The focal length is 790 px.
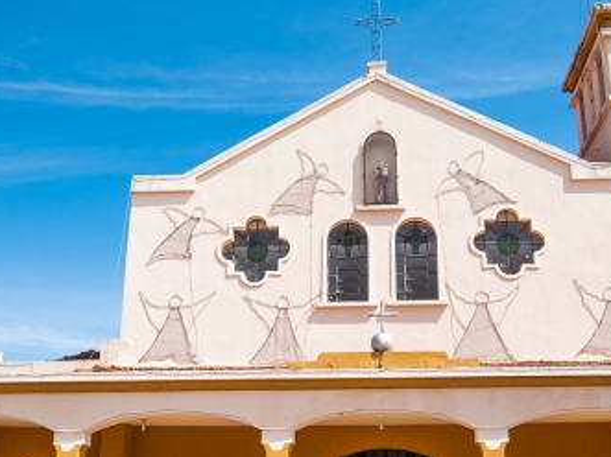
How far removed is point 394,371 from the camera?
12559 millimetres

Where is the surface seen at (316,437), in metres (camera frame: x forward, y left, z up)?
(14.82, -0.21, -3.97)

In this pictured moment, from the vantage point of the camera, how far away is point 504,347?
1504 cm

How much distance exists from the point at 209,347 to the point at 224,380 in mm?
2900

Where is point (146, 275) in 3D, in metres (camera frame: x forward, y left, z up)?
(16.75, 3.22, -1.00)

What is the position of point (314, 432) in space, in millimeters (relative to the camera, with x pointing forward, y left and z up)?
(14873, -178, -3877)

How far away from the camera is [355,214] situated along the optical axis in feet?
54.3

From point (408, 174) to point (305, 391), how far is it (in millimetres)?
5914

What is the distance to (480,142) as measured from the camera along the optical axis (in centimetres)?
1700

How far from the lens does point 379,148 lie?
17260 mm

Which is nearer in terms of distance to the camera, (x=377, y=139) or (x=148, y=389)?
(x=148, y=389)

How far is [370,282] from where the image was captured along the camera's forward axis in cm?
1595

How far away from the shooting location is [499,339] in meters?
15.1

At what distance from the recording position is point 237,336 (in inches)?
628

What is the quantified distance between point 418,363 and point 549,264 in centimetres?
385

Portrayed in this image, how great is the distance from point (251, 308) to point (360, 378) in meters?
4.05

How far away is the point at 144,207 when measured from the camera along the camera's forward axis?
17.4 metres

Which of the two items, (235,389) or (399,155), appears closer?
(235,389)

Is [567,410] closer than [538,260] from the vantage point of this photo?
Yes

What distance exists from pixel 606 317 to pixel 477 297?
8.53 ft

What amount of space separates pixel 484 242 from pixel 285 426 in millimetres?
5984
